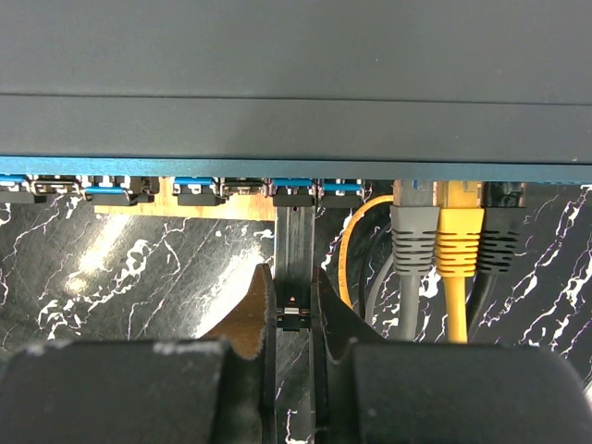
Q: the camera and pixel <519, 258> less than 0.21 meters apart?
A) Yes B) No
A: B
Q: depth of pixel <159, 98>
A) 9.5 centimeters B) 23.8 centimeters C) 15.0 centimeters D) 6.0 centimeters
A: A
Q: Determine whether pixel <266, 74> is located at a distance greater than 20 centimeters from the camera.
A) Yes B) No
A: B
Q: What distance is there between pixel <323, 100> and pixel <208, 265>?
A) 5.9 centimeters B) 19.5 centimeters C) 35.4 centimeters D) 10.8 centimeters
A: C
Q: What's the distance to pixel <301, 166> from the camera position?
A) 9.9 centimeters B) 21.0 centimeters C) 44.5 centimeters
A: A
